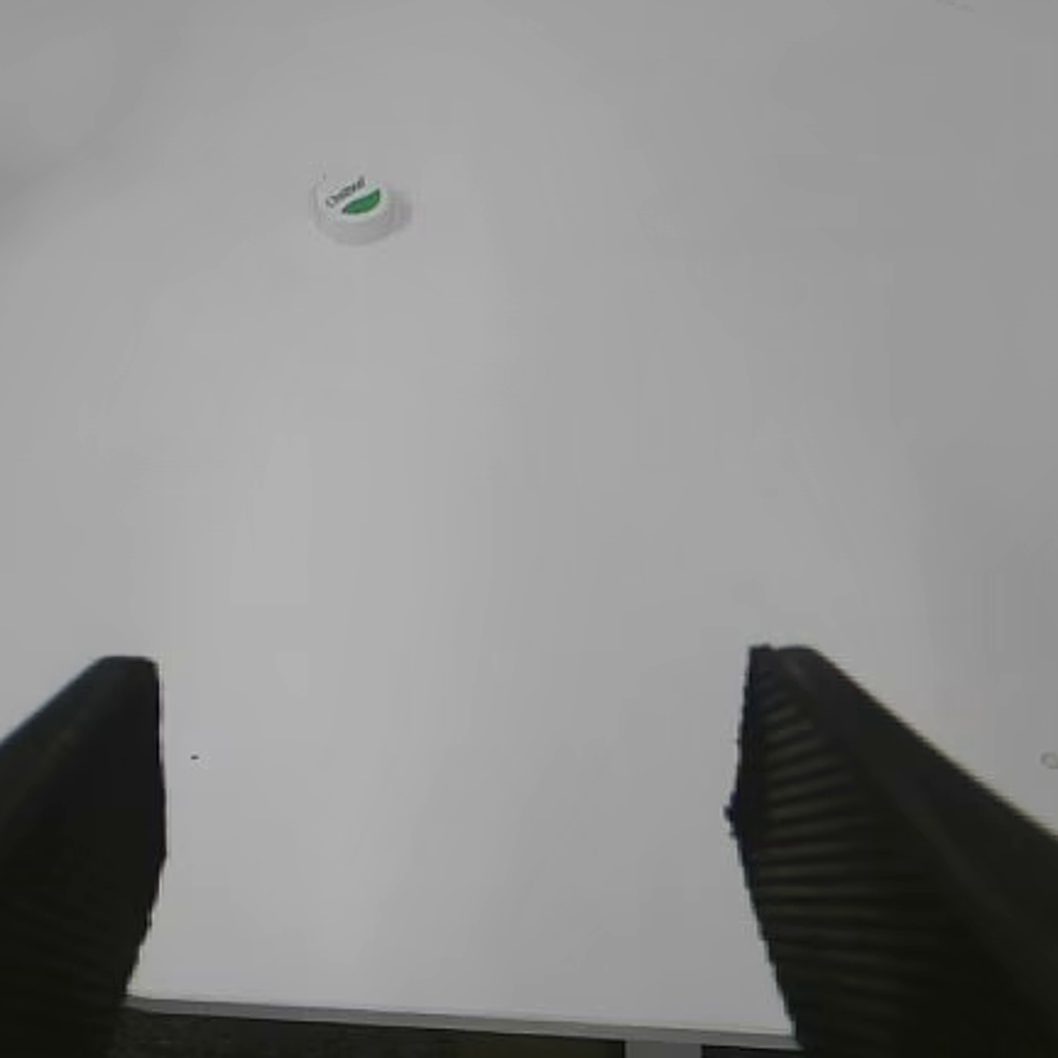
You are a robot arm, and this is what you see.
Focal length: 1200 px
The white cap is roughly 0.033 m across.
Along the camera's viewing axis, the white cap is 0.496 m out.
